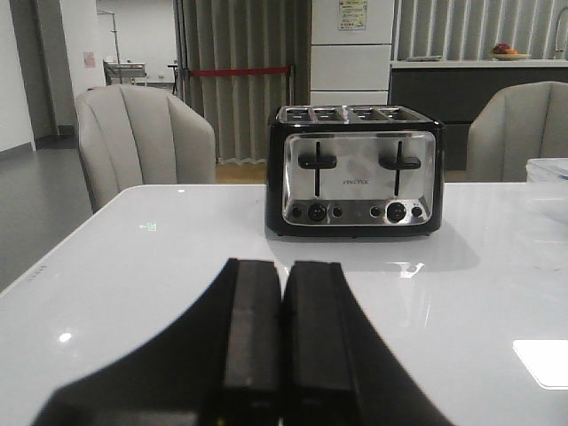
Input: distance camera pixel x=164, y=148
Output: Approximately 62 in.
Input: Which object has the greater depth, pixel x=385, y=295 or pixel x=319, y=169?
Output: Pixel x=319, y=169.
Input: please estimate depth for pixel x=439, y=134
Output: Approximately 24 in.
Input: Give the depth of pixel x=176, y=278 relative to the camera.
Output: Approximately 21 in.
Input: Find the depth of pixel x=261, y=296.
Output: Approximately 4 in.
